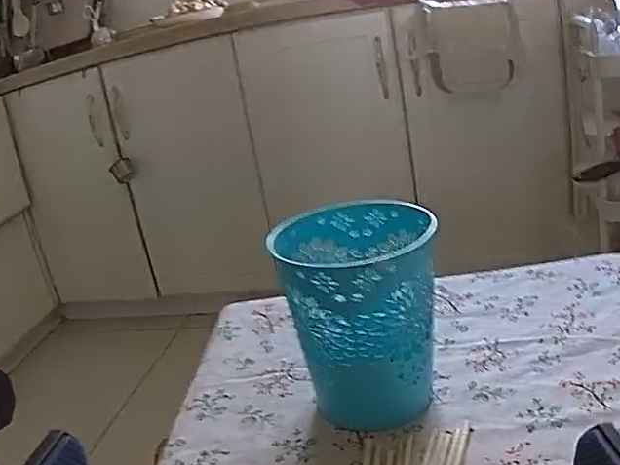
For the basket @ [356, 269], the width is 4.3 in.
At its longest, the basket @ [356, 269] measures roughly 7.7 in.
The camera sees the basket @ [356, 269] at a depth of 16.3 in.
